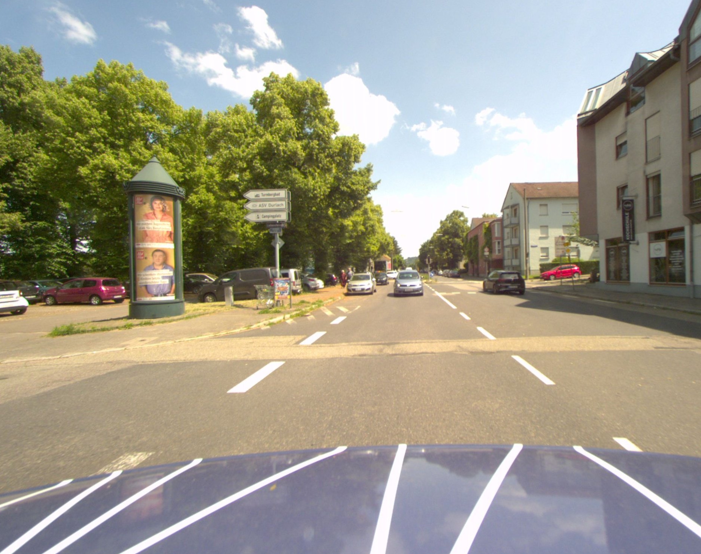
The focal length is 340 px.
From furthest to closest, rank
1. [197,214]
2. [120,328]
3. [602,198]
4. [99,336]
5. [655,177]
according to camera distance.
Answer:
[197,214]
[602,198]
[655,177]
[120,328]
[99,336]

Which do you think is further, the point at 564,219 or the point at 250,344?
the point at 564,219

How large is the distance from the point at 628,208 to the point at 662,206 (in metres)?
1.40

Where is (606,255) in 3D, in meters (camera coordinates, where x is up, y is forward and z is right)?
(1.27, 18.18, 15.34)

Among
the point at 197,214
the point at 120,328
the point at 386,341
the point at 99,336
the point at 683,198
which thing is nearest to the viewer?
the point at 386,341

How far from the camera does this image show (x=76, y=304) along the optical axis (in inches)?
822

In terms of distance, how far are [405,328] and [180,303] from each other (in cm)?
781

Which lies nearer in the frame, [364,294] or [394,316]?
[394,316]

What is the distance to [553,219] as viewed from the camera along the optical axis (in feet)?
130

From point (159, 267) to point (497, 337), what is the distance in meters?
10.6

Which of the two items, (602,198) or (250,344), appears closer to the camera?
(250,344)

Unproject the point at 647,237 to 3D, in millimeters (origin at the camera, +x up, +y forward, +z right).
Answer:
(1959, 14816, 14771)

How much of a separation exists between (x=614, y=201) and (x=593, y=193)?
1.83 metres

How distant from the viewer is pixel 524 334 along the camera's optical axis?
839cm

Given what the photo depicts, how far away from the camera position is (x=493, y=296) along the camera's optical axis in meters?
20.8

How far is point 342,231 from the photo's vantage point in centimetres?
3375

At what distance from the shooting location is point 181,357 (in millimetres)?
8087

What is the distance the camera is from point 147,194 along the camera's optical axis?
11.9 metres

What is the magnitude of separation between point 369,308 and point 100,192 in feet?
75.6

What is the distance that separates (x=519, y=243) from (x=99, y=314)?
41802mm

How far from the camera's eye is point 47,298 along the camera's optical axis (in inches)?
831

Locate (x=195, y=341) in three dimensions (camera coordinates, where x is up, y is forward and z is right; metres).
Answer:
(-1.71, 9.91, -4.00)

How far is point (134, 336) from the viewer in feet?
34.4
